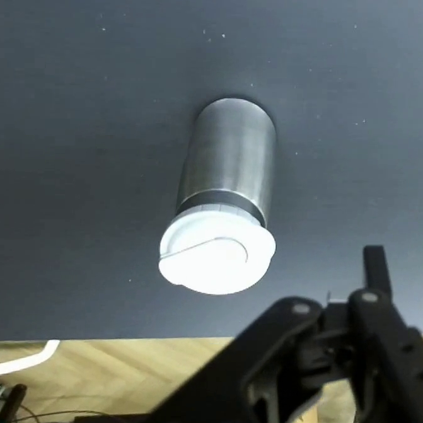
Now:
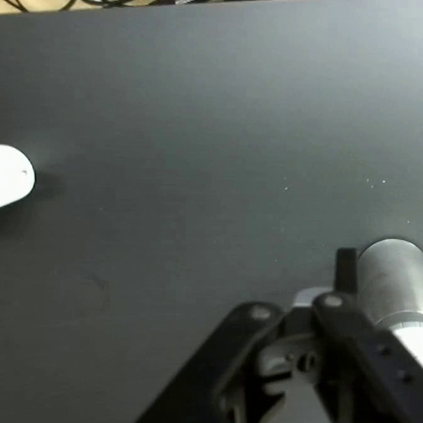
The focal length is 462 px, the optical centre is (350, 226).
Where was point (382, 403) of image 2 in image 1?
on the gripper
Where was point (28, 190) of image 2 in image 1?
out of view
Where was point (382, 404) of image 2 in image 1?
on the gripper
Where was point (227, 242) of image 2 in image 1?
[34, 81]
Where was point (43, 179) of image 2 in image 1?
out of view
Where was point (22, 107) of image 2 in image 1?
out of view
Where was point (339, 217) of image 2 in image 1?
[172, 68]
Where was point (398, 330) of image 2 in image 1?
[198, 214]
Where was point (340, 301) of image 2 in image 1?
on the gripper
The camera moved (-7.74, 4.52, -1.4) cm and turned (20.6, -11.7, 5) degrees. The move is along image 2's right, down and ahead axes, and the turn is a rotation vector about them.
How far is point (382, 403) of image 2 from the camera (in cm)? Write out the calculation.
In image 1: it moves with the camera, so can't triangulate
Depth: about 8.2 cm
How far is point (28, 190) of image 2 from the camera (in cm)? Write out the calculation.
In image 1: out of view, so can't triangulate
Depth: about 56.8 cm
